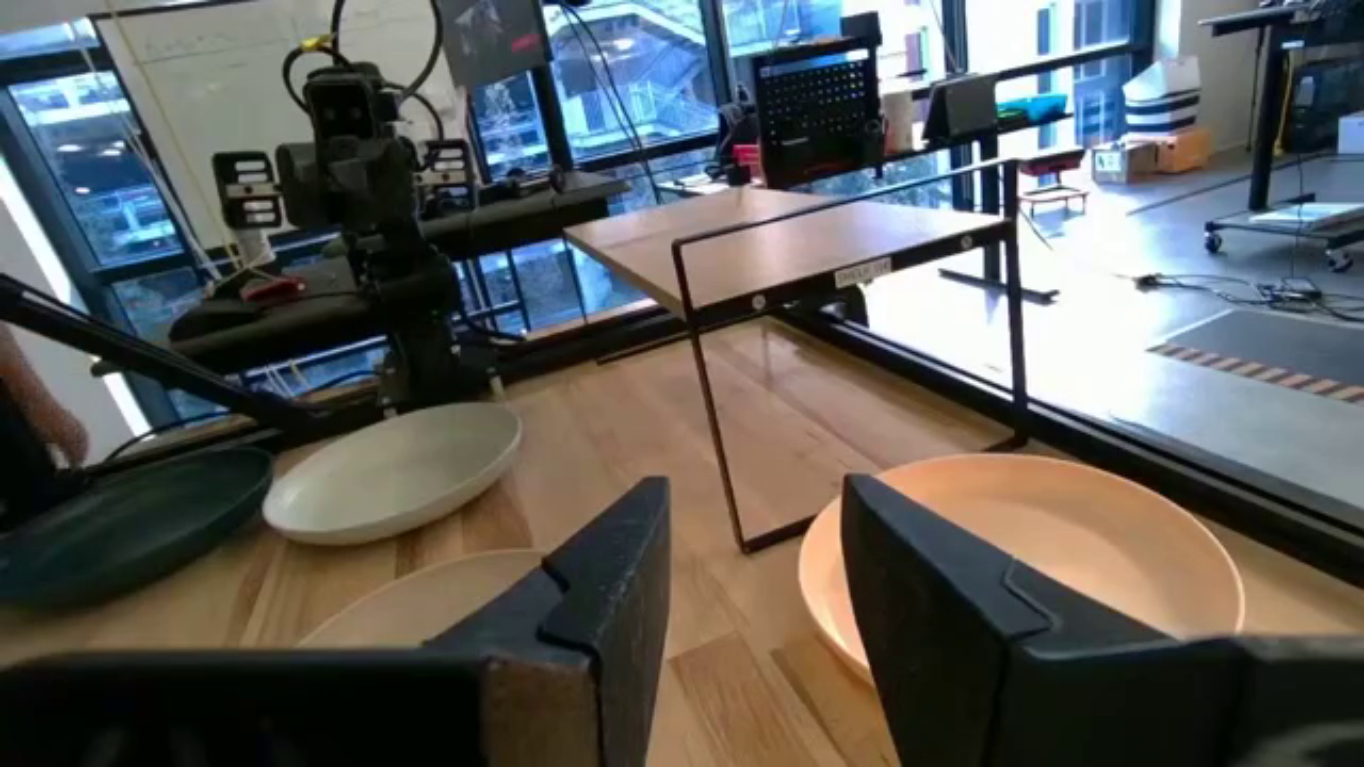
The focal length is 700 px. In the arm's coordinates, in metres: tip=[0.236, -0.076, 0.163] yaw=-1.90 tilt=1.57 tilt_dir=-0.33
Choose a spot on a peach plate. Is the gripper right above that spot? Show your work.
Peach plate: pixel (1066, 531)
Going straight down, the gripper lands: below the picture
Error right in the picture ≈ 0.155 m
Error up in the picture ≈ 0.215 m
Picture right, in the arm's axes = (cos(yaw), sin(yaw)) = (cos(-1.90), sin(-1.90)) = (-0.323, -0.946)
Picture up, in the arm's axes = (-sin(yaw), cos(yaw)) = (0.946, -0.323)
Move = error right × picture right + error up × picture up = 0.155 × (-0.323, -0.946) + 0.215 × (0.946, -0.323) = (0.153, -0.216) m
Goal = tip + move = (0.236, -0.076) + (0.153, -0.216) = (0.389, -0.292) m
Length of the move = √(0.153² + (-0.216)²) = 0.265 m
Lined up (within 0.02 m)? 0.265 ≥ 0.02, so no
